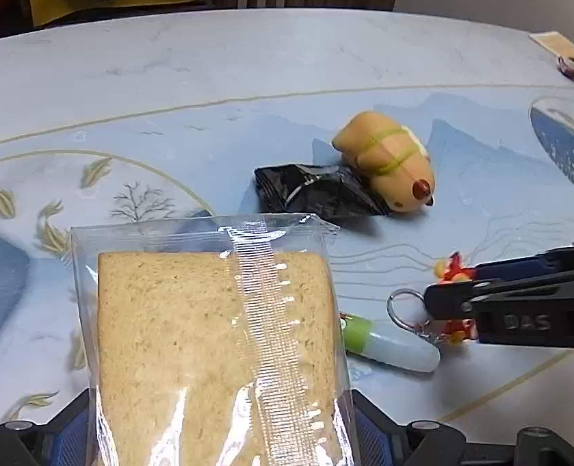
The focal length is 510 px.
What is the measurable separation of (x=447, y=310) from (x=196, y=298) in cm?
13.3

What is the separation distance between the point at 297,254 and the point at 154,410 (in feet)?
0.219

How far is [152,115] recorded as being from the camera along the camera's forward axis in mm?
376

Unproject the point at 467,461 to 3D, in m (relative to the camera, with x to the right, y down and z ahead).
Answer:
(0.036, 0.043, 0.088)

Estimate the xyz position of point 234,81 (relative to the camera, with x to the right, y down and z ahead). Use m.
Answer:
(-0.043, -0.130, 0.427)

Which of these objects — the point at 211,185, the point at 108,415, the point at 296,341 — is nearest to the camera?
the point at 108,415

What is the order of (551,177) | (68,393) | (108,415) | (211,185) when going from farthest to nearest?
(551,177) → (211,185) → (68,393) → (108,415)

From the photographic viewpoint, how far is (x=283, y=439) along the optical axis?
0.131 metres

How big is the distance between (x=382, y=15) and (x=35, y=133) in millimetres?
448

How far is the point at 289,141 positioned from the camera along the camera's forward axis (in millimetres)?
381

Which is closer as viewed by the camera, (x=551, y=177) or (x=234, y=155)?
(x=234, y=155)

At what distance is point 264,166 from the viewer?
33.7 centimetres

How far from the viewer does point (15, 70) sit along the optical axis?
39.6 cm

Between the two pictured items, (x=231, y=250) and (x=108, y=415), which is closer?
(x=108, y=415)

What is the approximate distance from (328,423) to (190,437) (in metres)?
0.038

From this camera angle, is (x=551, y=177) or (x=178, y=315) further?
(x=551, y=177)

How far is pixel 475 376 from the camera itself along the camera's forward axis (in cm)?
27.0

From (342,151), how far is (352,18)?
0.307m

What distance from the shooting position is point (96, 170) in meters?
0.326

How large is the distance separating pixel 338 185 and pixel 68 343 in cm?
17.8

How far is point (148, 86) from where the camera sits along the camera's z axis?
402mm

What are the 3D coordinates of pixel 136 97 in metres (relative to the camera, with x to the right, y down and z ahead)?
(-0.117, -0.110, 0.389)

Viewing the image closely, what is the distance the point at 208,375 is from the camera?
0.452ft
